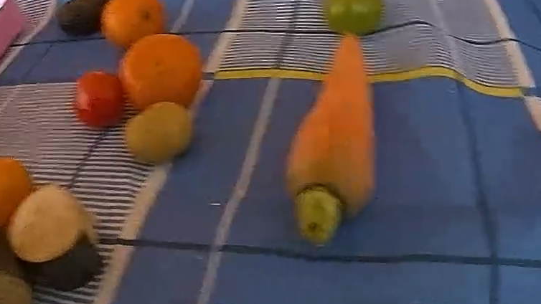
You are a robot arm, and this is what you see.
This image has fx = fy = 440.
If the image were rotated 180 degrees, which side of the carrot at <330, 174> would the red tomato at <99, 96> be on, right or left?
=> right
Which way in the image would the dark wrinkled fruit at <79, 16> need to slide to cover the carrot at <330, 174>, right or left?
=> right
If this image were split down the middle into two tiles, which tile would lack the dark wrinkled fruit at <79, 16>, right or left?
=> right
